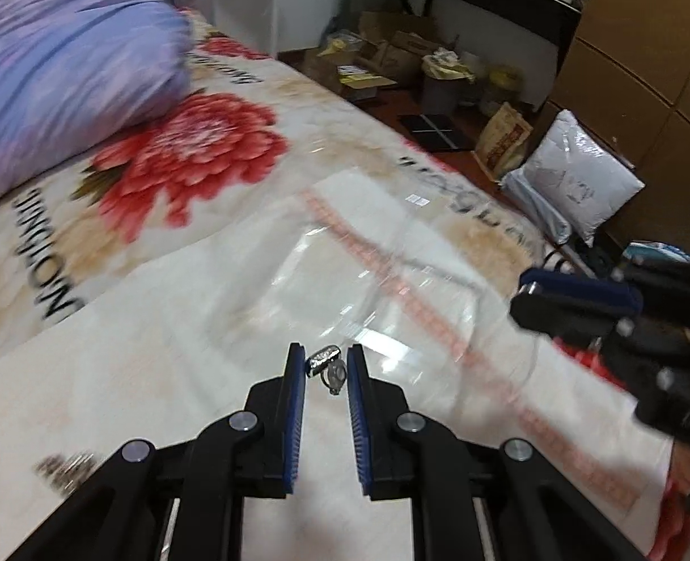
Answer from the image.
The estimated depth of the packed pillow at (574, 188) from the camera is 92.8 cm.
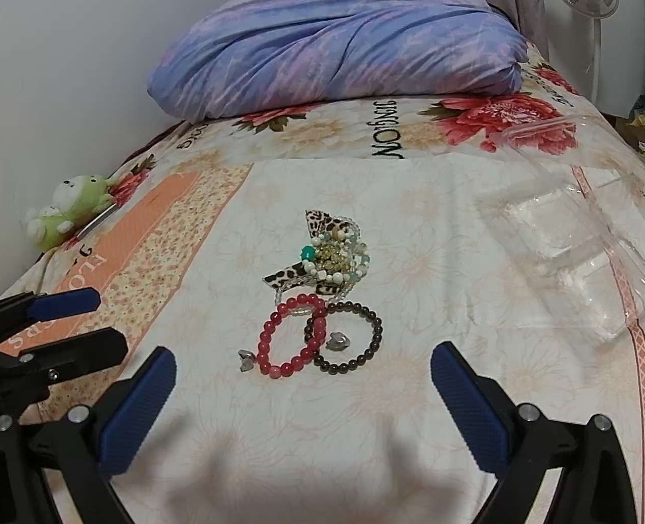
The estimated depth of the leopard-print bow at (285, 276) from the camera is 30.0 cm.
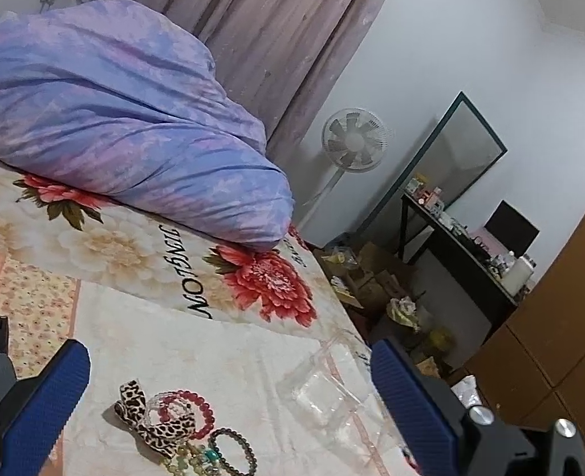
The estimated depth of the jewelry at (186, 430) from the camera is 33.7 cm.
